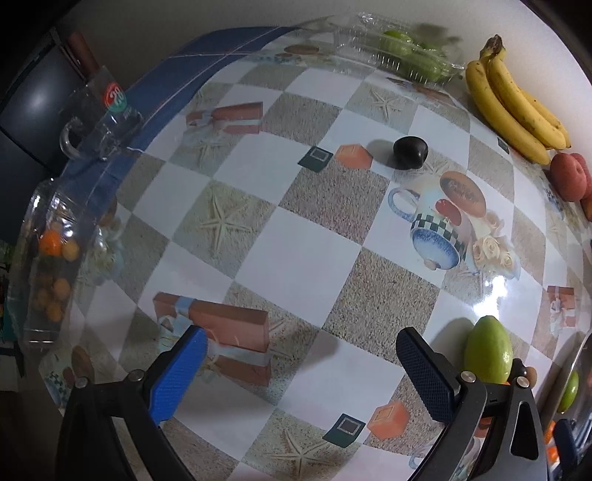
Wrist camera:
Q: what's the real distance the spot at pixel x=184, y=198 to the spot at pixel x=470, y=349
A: approx. 0.253m
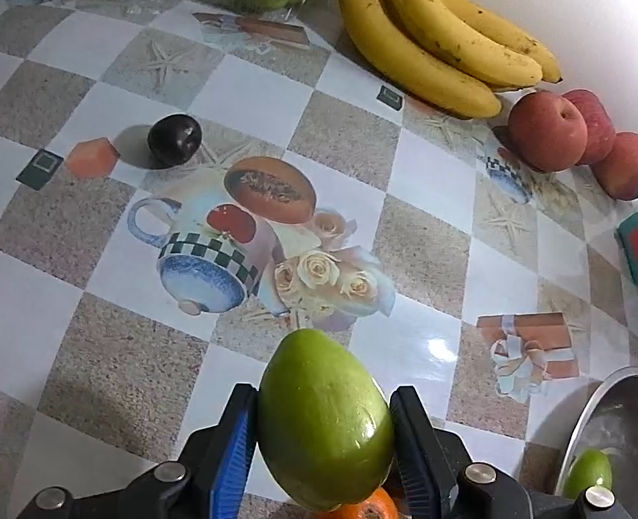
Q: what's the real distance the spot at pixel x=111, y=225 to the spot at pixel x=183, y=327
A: approx. 0.066m
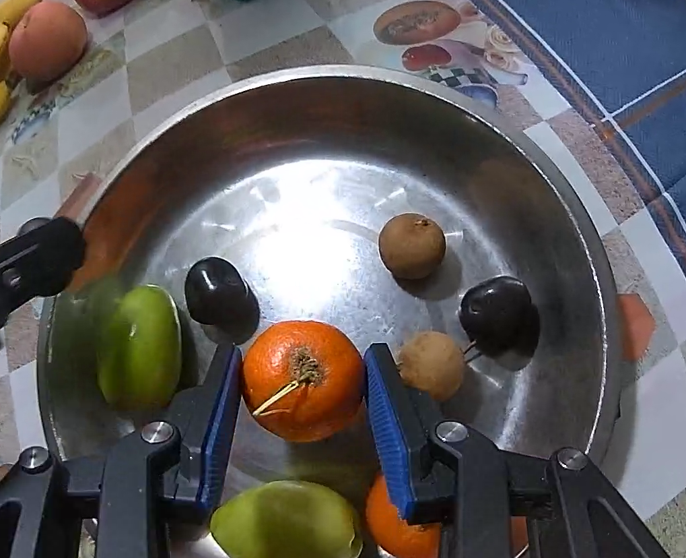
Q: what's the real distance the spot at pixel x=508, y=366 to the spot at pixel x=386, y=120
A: approx. 0.114m
